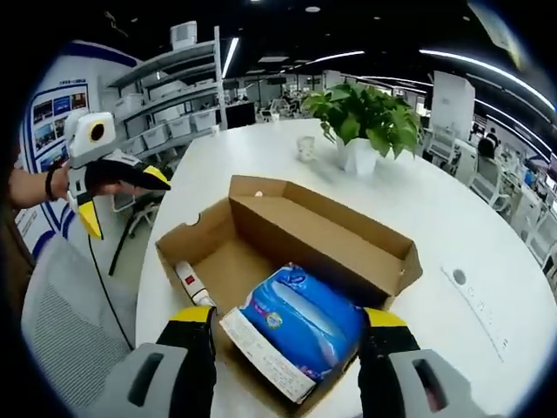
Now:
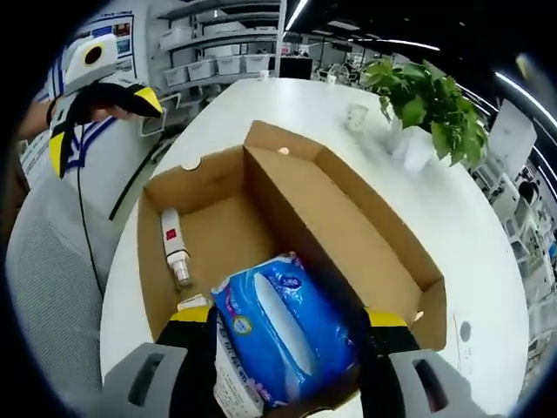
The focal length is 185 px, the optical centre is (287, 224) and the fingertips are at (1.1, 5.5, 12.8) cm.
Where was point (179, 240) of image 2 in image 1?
[199, 282]
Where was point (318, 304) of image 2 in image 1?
[322, 288]
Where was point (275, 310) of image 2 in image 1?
[294, 300]
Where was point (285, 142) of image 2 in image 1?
[257, 187]
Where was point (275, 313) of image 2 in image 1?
[295, 302]
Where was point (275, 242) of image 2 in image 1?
[275, 264]
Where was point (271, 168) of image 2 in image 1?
[258, 208]
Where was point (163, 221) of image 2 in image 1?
[178, 272]
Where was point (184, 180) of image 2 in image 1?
[188, 236]
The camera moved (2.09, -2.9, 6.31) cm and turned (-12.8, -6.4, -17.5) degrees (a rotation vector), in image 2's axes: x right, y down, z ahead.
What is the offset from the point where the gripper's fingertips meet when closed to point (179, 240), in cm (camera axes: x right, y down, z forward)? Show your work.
Same point in image 1: (199, 282)
Lens distortion: significant, but it mostly cancels in the depth
Corrected for the turn = (199, 282) rotated by (12.8, 6.4, 17.5) degrees = (219, 214)
Disparity in x = 219 - 179 = 40 px
Pixels from centre = 219 - 287 = -68 px
Depth = (focal length * move right - pixels from centre * move ahead) / disparity = (185 * 2.09 - (-68) * 6.31) / 40 = (386.65 - (-429.08)) / 40 = 815.73 / 40 = 20.4 cm
Right of the camera: about -13.7 cm
Down from the camera: about 2.0 cm
From the fingertips = (right, down, depth) - fingertips = (-13.7, 2.0, 20.4) - (1.1, 5.5, 12.8) = (-14.8, -3.5, 7.6) cm
If I closed now, would that point be between the fingertips? no
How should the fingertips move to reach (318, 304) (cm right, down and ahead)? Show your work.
Same point in image 1: (322, 288)
Lens distortion: small
Corrected for the turn = (322, 288) rotated by (12.8, 6.4, 17.5) degrees = (327, 256)
Disparity in y = 256 - 304 = -48 px
Pixels from centre = 256 - 224 = 32 px
Depth = (focal length * move down - pixels from centre * move ahead) / disparity = (185 * (-2.9) - 32 * 6.31) / (-48) = (-536.5 - 201.92) / (-48) = -738.42 / (-48) = 15.4 cm
Right of the camera: about 2.7 cm
Down from the camera: about 7.2 cm
From the fingertips = (right, down, depth) - fingertips = (2.7, 7.2, 15.4) - (1.1, 5.5, 12.8) = (1.6, 1.7, 2.6) cm
If I closed now, would that point be between the fingertips? no
